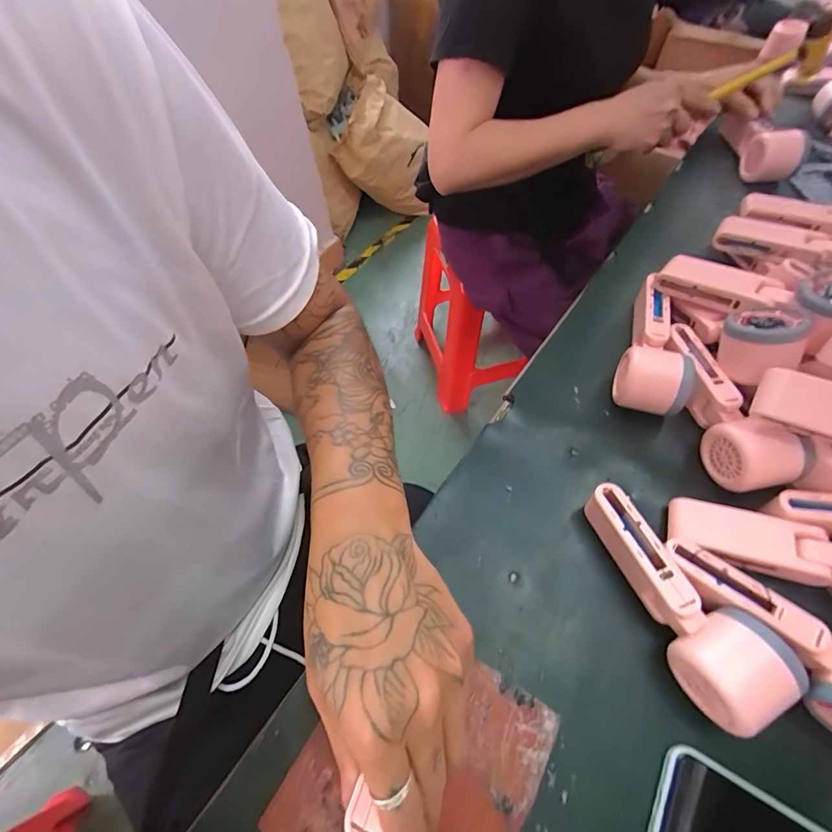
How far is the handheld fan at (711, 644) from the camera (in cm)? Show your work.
Opposite edges: (585, 501), (792, 708)
True span ≈ 21.0 cm
Span in pixels = √((792 − 585)² + (708 − 501)²) = 293 px
Focal length ≈ 410 px
Depth = focal length × true span / span in pixels = 410 × 21.0 / 293 = 29.4 cm
